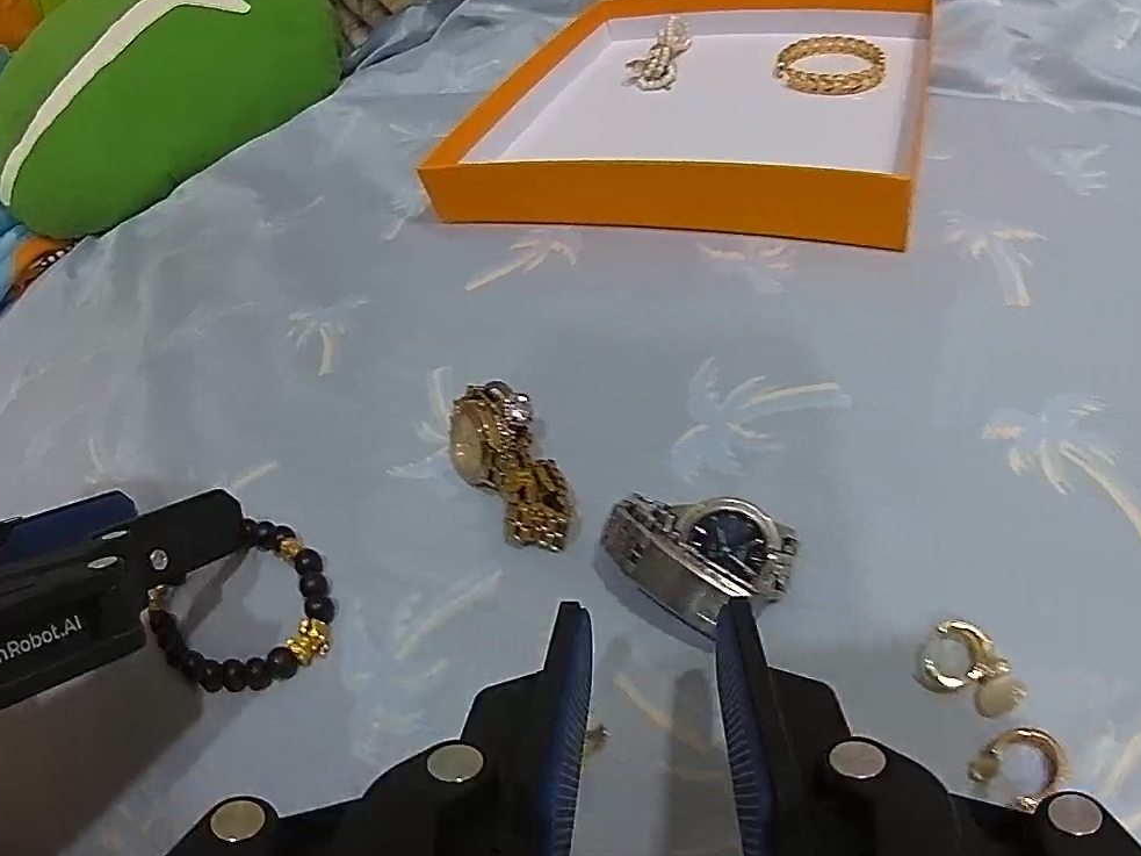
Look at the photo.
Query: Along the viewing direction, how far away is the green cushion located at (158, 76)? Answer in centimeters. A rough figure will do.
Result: 42 centimeters from the camera.
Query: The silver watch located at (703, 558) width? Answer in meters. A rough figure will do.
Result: The silver watch located at (703, 558): about 0.03 meters.
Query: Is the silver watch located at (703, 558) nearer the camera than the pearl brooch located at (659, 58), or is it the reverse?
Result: The nearer one is the silver watch.
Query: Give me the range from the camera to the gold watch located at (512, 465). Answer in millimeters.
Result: 181 millimeters, roughly.
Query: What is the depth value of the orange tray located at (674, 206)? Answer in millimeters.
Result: Approximately 253 millimeters.
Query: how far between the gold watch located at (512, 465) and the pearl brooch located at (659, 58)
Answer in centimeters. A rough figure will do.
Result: Around 29 centimeters, point to point.
